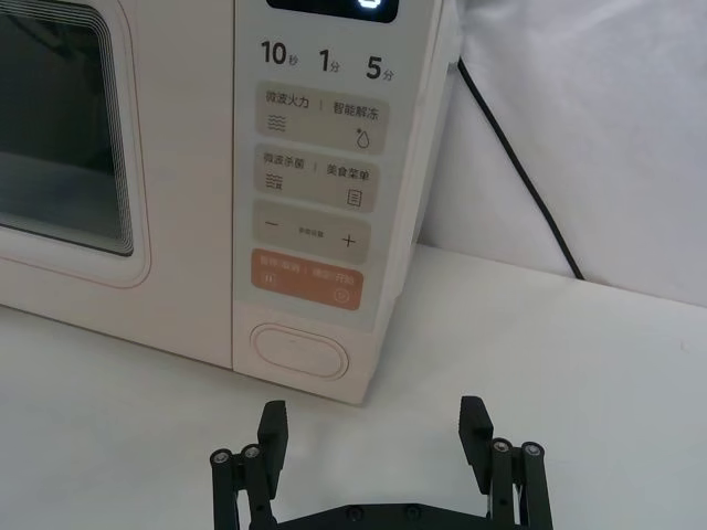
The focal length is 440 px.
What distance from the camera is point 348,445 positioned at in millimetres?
242

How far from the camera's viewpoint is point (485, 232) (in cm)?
49.5

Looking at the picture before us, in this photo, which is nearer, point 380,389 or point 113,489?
point 113,489

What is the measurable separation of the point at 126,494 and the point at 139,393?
0.068 metres

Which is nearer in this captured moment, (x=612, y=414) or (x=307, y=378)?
(x=307, y=378)

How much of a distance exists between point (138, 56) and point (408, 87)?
123 mm

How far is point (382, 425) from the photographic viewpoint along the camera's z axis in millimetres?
259

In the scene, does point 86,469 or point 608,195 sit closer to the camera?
point 86,469

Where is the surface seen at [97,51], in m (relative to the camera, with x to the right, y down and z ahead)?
(-0.119, -0.102, 0.198)

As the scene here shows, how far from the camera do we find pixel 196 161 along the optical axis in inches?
8.20

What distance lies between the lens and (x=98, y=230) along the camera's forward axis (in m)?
0.246

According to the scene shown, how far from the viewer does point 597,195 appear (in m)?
0.438

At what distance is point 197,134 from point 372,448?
0.616 feet

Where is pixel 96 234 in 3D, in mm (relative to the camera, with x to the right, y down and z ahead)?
(-149, -21, 247)

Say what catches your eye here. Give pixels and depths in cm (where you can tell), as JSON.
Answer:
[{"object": "button", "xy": [297, 351], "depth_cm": 24.3}, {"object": "orange key", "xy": [306, 282], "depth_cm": 22.1}, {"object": "black power cord", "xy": [519, 165]}]

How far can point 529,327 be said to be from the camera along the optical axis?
1.251ft

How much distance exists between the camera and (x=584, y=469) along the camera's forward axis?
0.808 feet

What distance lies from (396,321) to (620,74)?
0.299 m
